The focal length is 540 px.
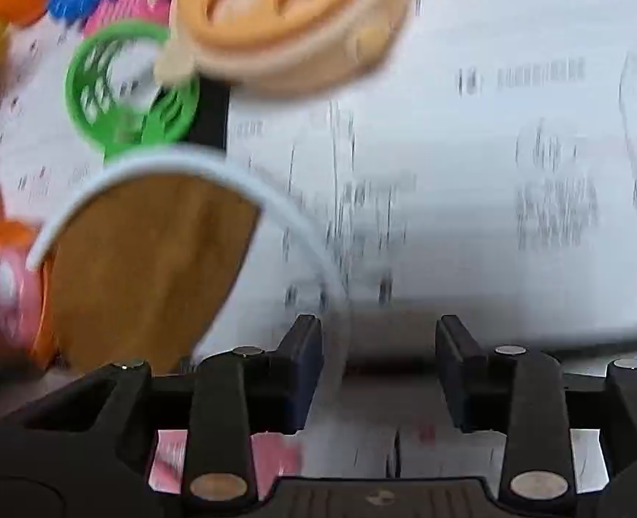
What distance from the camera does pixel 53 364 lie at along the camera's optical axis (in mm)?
245

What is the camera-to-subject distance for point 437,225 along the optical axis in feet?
0.626

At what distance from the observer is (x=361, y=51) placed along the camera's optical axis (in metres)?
0.191

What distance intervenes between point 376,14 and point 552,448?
16.6 centimetres

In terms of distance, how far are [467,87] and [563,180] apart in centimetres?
5.4

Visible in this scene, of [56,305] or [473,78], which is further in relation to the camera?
[56,305]

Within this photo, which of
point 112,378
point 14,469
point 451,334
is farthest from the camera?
point 451,334

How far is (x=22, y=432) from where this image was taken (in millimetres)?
67

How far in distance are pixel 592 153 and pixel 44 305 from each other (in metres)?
0.241

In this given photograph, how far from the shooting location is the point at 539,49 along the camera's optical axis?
0.620 feet

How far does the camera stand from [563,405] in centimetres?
7.6

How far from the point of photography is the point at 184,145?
251mm

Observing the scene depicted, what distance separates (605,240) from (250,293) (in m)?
0.134

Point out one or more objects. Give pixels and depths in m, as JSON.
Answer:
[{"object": "white printed paper sheet", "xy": [548, 132], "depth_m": 0.181}]

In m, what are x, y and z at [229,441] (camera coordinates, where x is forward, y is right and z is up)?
(0.072, -0.013, -0.025)

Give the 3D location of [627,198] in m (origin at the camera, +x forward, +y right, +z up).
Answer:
(0.164, 0.104, 0.019)

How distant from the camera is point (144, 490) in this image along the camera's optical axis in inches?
2.31

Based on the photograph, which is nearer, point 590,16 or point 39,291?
point 590,16
